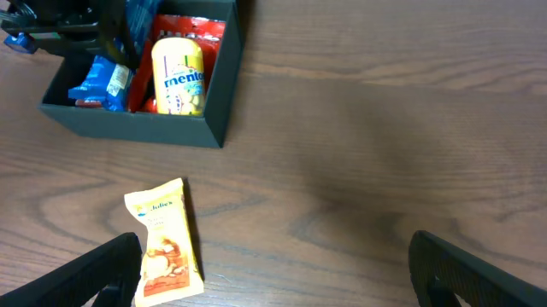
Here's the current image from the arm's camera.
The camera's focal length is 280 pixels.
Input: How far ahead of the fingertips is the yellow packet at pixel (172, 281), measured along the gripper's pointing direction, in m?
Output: around 0.129 meters
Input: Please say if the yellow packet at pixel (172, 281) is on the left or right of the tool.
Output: left
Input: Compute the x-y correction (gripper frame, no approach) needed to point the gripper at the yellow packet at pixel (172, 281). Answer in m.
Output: 0.102 meters to the left / 0.167 meters down
